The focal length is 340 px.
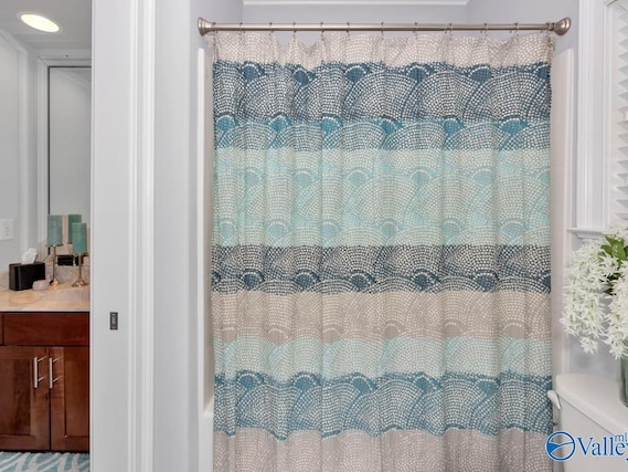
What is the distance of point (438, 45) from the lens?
4.35 feet

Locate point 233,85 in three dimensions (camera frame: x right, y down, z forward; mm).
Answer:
(-316, -586, 1321)

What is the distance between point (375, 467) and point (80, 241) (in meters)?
2.03

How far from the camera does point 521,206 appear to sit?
133cm

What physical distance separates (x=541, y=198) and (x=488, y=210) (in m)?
0.20

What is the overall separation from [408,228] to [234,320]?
0.78 meters

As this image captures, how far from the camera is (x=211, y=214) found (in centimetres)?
145

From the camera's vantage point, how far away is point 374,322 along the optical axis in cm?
135

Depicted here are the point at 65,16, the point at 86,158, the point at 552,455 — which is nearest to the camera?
the point at 552,455

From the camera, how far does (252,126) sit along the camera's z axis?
1.33 metres

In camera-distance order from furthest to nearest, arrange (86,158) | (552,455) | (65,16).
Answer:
(86,158)
(65,16)
(552,455)

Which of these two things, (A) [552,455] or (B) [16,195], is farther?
(B) [16,195]

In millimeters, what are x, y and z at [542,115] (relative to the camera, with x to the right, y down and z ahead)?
(870, -458, 1314)

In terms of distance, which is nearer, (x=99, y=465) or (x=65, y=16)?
(x=99, y=465)

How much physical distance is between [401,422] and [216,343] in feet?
2.62

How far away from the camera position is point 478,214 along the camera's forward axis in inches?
52.4

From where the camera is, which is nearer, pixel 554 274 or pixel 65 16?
pixel 554 274

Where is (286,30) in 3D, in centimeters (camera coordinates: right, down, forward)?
(-11, -80, 132)

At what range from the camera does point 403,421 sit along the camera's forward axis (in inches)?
53.5

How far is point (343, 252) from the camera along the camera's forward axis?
1340mm

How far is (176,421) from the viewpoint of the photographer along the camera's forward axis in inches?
50.8

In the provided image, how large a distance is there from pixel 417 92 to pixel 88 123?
6.81 feet

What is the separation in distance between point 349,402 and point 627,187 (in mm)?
1241
